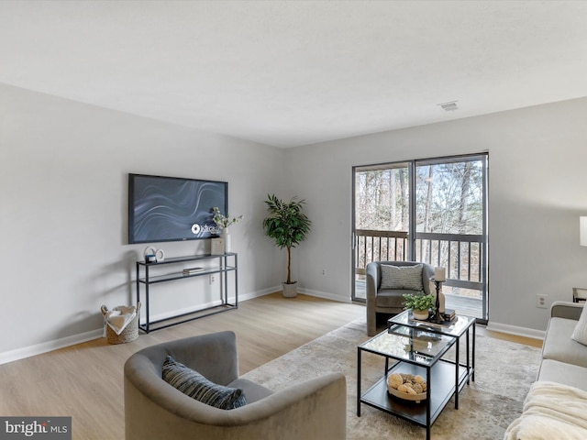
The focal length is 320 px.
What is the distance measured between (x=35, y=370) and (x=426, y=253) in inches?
179

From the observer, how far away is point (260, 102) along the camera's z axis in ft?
11.3

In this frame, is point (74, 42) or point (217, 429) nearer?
point (217, 429)

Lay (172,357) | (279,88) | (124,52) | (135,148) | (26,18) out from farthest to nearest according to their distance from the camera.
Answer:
1. (135,148)
2. (279,88)
3. (124,52)
4. (26,18)
5. (172,357)

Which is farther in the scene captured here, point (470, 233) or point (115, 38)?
point (470, 233)

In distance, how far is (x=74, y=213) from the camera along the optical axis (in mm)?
3434

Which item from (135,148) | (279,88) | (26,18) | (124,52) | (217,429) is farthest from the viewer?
(135,148)

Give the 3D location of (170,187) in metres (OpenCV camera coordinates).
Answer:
(-1.62, -0.43, 4.16)

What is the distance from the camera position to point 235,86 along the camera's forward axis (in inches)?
119

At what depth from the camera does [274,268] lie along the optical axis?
5793 millimetres

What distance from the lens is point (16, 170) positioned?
3064 mm

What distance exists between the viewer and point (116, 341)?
3.41 meters

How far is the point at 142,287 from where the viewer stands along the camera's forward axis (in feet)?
13.1

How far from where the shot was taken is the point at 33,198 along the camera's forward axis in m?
3.16

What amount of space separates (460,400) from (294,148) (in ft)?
14.7

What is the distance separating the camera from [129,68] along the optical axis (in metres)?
2.64

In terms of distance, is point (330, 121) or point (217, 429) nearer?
point (217, 429)

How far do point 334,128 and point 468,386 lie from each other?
11.2 feet

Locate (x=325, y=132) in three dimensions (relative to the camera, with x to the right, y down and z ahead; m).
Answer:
(0.47, -1.31, 4.75)

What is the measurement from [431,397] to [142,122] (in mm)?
4148

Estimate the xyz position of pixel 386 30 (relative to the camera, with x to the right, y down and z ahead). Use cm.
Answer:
(62, -125, 210)

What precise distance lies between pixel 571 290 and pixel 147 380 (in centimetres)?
411

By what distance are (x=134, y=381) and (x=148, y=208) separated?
3.03 meters
